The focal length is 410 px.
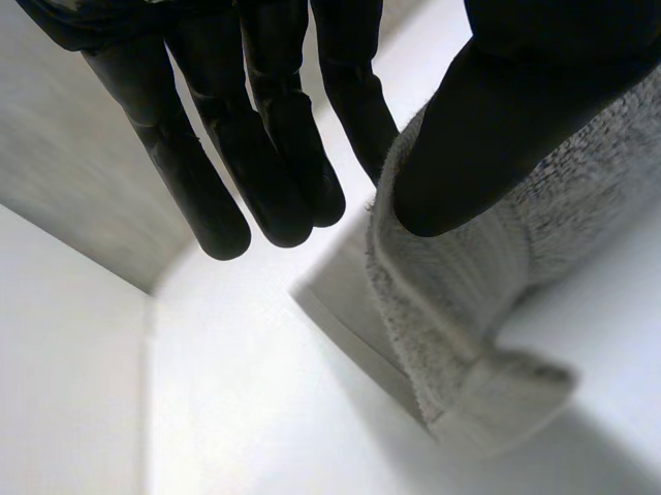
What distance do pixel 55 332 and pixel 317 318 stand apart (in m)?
0.348

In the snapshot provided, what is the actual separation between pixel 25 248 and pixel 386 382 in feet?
1.877

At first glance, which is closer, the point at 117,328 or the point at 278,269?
the point at 278,269

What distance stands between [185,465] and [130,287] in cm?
43.5

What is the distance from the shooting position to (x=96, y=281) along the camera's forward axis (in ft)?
2.147

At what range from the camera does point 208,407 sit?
40.6 centimetres

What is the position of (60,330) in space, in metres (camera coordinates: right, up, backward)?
(-0.340, -0.100, -0.504)

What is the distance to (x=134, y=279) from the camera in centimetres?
74.9

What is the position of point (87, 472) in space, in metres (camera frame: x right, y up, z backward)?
(-0.231, -0.211, -0.380)

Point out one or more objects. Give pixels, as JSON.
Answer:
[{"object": "grey towel", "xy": [453, 309]}]

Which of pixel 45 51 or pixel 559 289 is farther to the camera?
pixel 45 51

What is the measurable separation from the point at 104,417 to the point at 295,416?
0.262 m

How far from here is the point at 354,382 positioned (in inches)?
12.14

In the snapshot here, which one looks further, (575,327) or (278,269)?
(278,269)

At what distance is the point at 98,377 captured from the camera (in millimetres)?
489

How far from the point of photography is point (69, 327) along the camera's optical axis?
0.522 metres

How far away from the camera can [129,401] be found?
0.493m

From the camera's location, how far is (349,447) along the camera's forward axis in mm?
277
